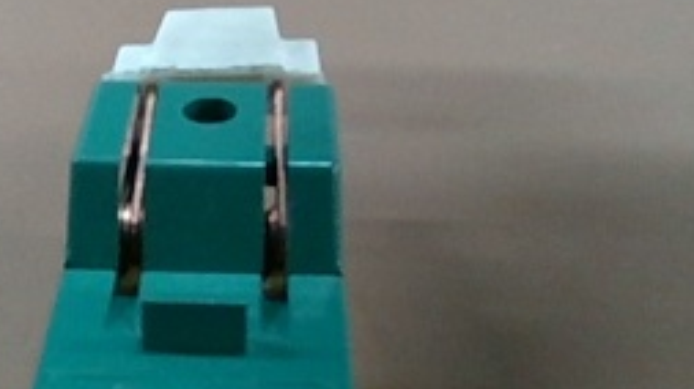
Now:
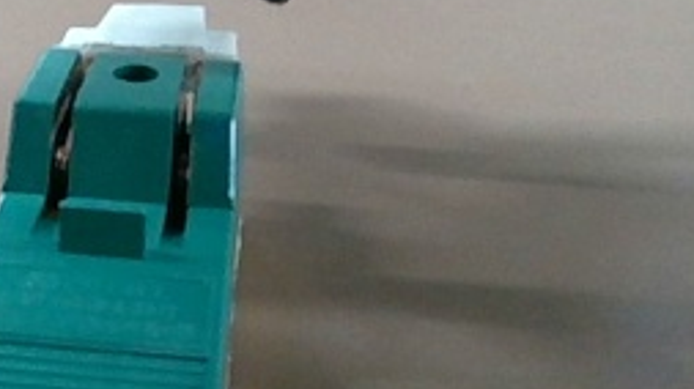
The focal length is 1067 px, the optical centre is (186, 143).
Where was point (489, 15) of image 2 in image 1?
out of view
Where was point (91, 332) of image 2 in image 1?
out of view
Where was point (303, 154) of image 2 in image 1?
[384, 156]
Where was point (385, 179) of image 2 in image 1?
[481, 181]
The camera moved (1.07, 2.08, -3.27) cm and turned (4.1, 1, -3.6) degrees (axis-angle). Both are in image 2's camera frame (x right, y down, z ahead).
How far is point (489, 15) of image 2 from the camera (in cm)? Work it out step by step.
Match in image 1: out of view, so can't triangulate
Depth ≈ 39.4 cm
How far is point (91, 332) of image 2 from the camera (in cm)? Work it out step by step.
Match in image 1: out of view, so can't triangulate
Depth ≈ 16.0 cm
